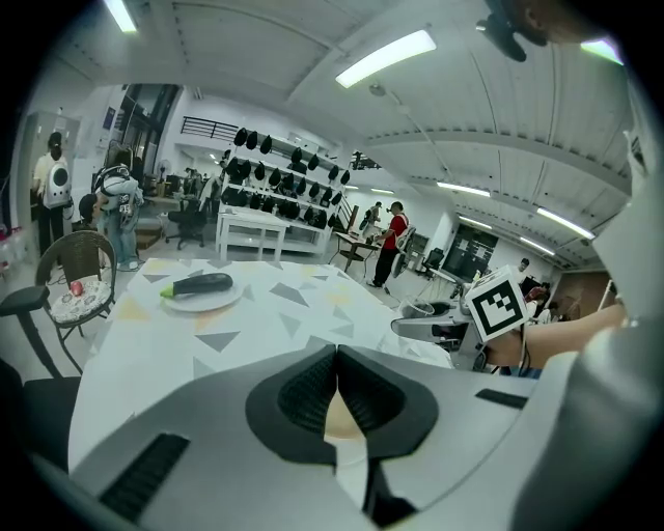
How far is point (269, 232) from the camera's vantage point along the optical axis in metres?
2.927

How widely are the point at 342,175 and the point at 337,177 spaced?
10.3 centimetres

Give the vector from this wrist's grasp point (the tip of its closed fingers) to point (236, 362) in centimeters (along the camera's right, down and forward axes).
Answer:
(-15.8, 9.2, 8.5)

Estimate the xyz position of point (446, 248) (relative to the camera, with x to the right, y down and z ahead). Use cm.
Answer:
(392.6, -68.2, 480.8)

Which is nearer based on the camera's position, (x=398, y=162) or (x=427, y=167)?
(x=427, y=167)

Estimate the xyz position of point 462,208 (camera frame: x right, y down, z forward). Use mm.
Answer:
(4117, -1905, 4074)

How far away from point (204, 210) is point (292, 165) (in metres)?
1.536

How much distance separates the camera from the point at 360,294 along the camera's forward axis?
55.1 centimetres

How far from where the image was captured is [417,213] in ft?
14.708

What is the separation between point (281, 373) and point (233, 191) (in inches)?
96.56

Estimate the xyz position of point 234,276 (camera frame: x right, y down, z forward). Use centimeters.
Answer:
(-28.0, 2.4, 39.8)

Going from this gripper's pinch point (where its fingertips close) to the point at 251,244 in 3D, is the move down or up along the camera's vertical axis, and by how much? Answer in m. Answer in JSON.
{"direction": "up", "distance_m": 0.422}

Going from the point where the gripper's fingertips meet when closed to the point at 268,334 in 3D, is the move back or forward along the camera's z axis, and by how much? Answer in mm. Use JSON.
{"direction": "forward", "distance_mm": 161}

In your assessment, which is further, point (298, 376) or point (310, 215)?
point (310, 215)

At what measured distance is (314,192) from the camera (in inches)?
95.81

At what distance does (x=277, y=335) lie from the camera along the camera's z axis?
27.6 centimetres

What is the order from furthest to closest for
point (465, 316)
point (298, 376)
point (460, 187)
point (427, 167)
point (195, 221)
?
1. point (427, 167)
2. point (460, 187)
3. point (195, 221)
4. point (465, 316)
5. point (298, 376)

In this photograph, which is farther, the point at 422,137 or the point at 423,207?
the point at 423,207

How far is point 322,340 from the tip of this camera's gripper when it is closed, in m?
0.216

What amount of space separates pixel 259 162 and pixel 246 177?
28.6 centimetres

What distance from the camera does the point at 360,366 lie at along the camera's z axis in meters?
0.079

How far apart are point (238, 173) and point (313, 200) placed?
1314 millimetres

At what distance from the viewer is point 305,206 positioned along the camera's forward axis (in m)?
2.597

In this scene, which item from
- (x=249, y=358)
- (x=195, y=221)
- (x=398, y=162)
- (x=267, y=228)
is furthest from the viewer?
(x=398, y=162)

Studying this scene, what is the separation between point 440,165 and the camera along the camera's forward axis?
8.671 ft

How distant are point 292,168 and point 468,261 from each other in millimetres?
5763

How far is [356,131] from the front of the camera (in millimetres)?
2648
